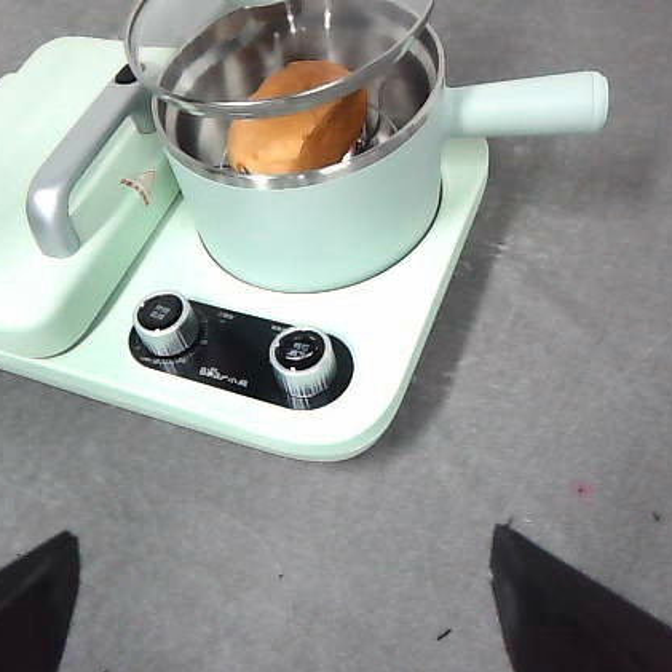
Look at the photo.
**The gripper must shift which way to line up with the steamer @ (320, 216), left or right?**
right

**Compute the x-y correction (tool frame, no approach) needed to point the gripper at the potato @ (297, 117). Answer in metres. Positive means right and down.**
(+0.007, -0.064)

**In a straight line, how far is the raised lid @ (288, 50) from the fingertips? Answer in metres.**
0.364

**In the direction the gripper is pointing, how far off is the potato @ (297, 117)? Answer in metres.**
0.291

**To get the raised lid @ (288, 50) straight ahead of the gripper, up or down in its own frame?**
up

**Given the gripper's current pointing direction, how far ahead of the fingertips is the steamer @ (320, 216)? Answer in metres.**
0.263

